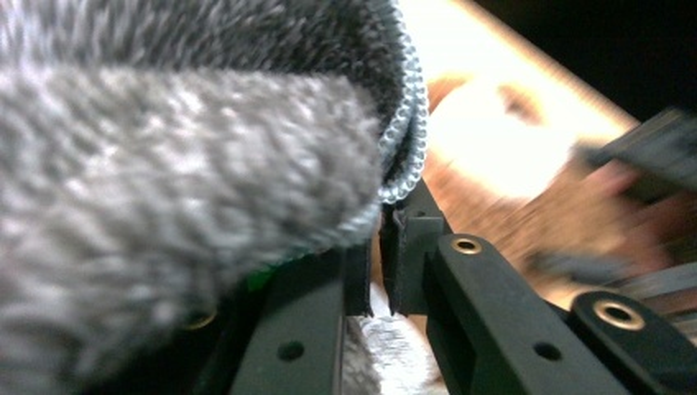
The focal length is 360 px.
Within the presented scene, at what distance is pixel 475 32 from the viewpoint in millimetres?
374

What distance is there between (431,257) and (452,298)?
0.053 ft

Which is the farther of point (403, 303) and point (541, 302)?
point (403, 303)

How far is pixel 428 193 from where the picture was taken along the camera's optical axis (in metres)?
0.10

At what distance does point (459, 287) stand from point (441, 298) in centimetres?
1.4

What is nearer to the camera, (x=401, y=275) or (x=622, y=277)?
(x=401, y=275)

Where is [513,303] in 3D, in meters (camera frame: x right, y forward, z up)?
(0.028, 0.060, -0.018)

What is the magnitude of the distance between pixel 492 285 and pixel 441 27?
1.190ft

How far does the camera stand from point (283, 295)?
0.206 ft

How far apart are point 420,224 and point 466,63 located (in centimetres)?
30.8

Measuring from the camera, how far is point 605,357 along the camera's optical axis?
54 mm

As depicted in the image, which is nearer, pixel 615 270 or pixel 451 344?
pixel 451 344

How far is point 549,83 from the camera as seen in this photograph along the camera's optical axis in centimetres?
35.6

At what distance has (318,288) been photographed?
64 mm

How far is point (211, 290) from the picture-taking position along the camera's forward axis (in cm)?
6.0

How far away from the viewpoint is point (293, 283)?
0.07 meters

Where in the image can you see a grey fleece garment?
[165, 165]

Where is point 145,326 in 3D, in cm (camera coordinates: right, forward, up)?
(-3.0, 5.3, -1.9)
